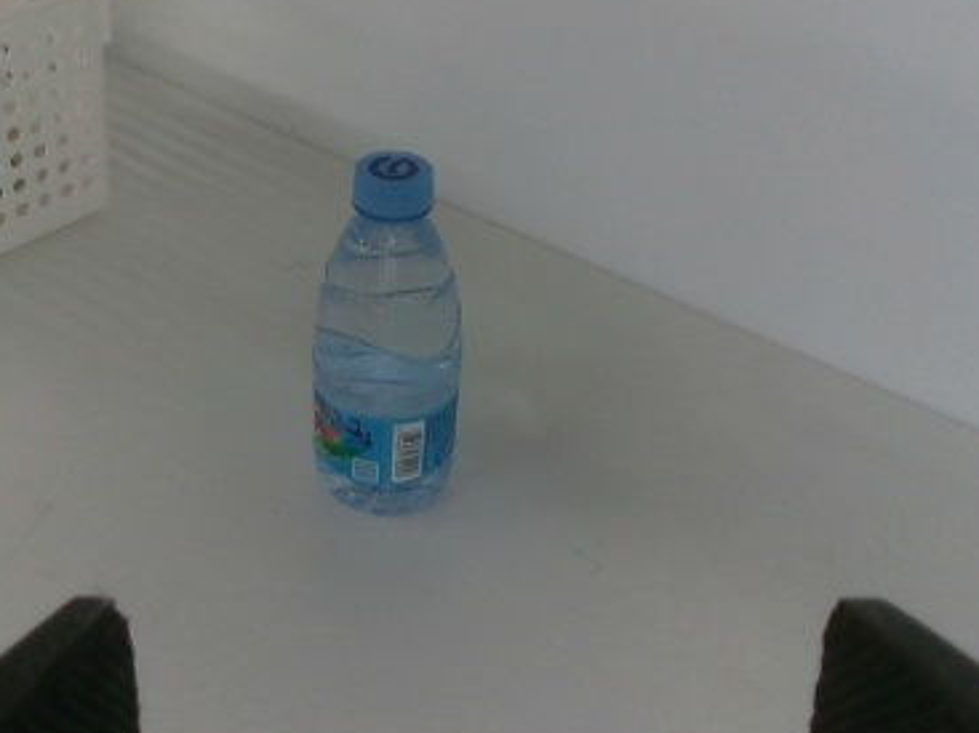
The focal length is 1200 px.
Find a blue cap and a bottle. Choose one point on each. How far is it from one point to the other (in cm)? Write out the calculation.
Blue cap: pixel (393, 171), depth ≈ 47.8 cm
Bottle: pixel (385, 334), depth ≈ 48.4 cm
Offset across the image ≈ 6.5 cm
Depth offset = 48.4 - 47.8 = 0.6 cm
Distance = sqrt(offset across the image^2 + depth offset^2) = sqrt(6.5^2 + 0.6^2) = 6.5 cm
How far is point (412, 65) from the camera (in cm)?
73.5
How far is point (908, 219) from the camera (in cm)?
58.1
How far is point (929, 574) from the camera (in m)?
0.527
